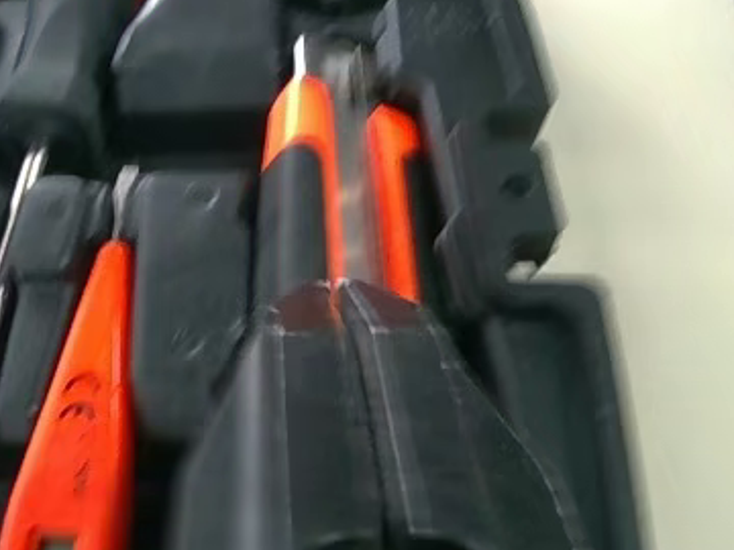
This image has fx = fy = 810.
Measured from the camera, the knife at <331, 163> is 137 millimetres away.
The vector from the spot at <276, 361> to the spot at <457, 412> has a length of 16 millimetres.
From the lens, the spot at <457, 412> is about 67 millimetres away.
